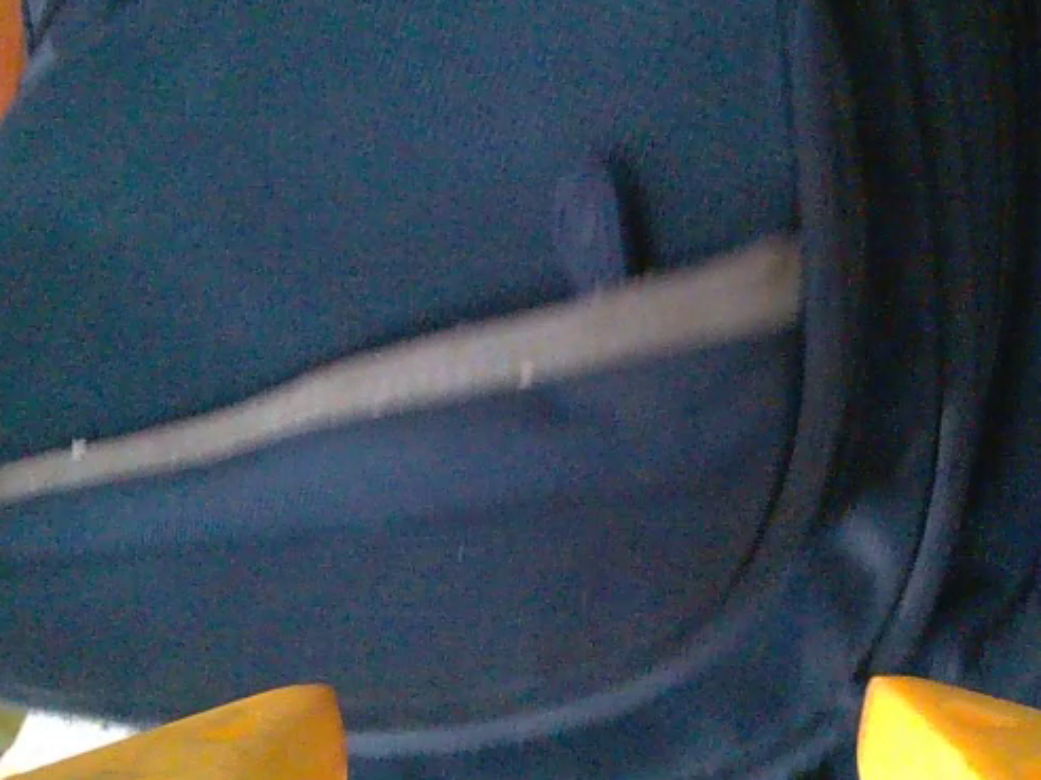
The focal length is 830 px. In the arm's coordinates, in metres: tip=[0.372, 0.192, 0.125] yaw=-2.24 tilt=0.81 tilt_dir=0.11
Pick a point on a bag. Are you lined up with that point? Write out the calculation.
Bag: pixel (396, 432)
Where the gripper would land if lowered straight down: (790, 650)
Offset right in the picture ≈ -0.058 m
Offset up in the picture ≈ 0.037 m
Picture right, in the arm's axes = (cos(yaw), sin(yaw)) = (cos(-2.24), sin(-2.24)) = (-0.620, -0.784)
Picture up, in the arm's axes = (-sin(yaw), cos(yaw)) = (0.784, -0.620)
Move = offset right × picture right + offset up × picture up = -0.058 × (-0.620, -0.784) + 0.037 × (0.784, -0.620) = (0.065, 0.023) m
Goal = tip + move = (0.372, 0.192) + (0.065, 0.023) = (0.437, 0.215) m
Distance to move = √(0.065² + 0.023²) = 0.069 m
Lined up (within 0.02 m)? 0.069 ≥ 0.02, so no
